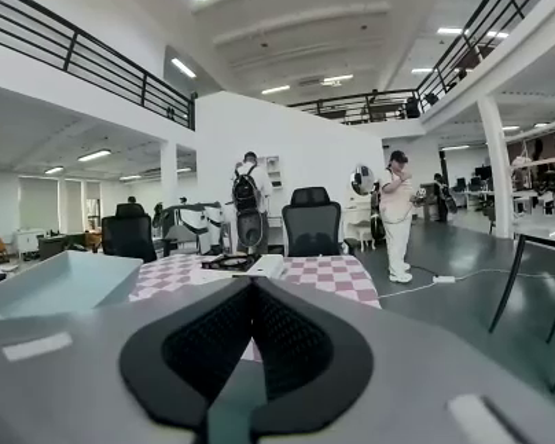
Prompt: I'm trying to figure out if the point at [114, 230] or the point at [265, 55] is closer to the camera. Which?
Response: the point at [114, 230]

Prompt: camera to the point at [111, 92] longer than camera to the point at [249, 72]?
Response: no

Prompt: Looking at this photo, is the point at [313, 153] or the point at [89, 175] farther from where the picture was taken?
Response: the point at [89, 175]

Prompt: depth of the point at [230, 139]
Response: about 4.17 metres

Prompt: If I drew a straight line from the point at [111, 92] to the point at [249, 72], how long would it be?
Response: about 6.29 metres

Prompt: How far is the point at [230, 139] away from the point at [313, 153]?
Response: about 1.83 metres

